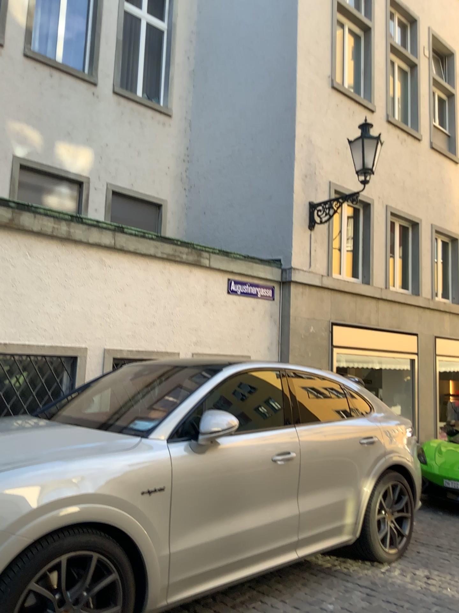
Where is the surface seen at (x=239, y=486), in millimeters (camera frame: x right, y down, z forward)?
(65, 1153, 3154)

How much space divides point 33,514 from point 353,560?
2.93m

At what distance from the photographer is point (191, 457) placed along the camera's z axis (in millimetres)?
2934

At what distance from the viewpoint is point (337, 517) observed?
380 cm

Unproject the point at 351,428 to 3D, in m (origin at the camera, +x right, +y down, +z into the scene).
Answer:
(0.98, 1.03, 4.06)

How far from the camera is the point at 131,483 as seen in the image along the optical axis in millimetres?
2635

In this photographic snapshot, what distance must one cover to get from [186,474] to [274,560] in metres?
0.98

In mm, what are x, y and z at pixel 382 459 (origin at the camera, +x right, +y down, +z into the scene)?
(1290, 1338, 4262)

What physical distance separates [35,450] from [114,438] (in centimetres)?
44

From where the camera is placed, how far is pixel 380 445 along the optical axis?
4.23 m

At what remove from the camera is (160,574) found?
106 inches

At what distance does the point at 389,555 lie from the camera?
4188mm

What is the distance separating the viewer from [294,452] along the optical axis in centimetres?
353

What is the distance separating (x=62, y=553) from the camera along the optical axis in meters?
2.33

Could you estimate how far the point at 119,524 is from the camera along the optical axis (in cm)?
253
